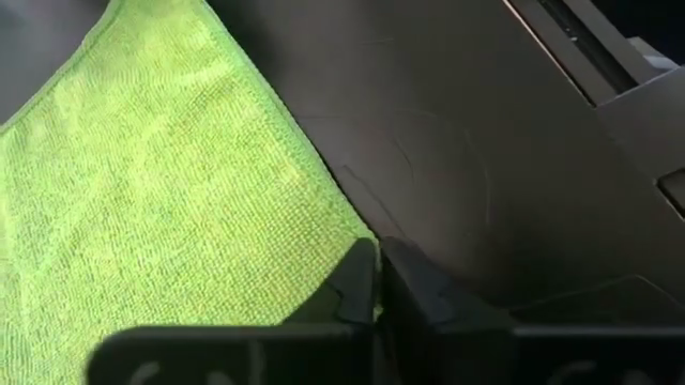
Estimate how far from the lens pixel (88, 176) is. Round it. The distance between the camera and pixel (88, 176) comes out to 15 centimeters.
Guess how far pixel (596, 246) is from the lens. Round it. The photo places pixel (596, 246) at a depth of 9 centimeters.
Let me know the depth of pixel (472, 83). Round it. Pixel (472, 83) lies at roughly 11 centimeters from the camera.
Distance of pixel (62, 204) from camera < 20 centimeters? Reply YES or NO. YES
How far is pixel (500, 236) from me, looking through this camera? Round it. Seen from the camera, pixel (500, 236) lies at a depth of 10 centimeters.
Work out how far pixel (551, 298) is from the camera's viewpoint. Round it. From the lens, pixel (551, 298) is about 9 centimeters away.
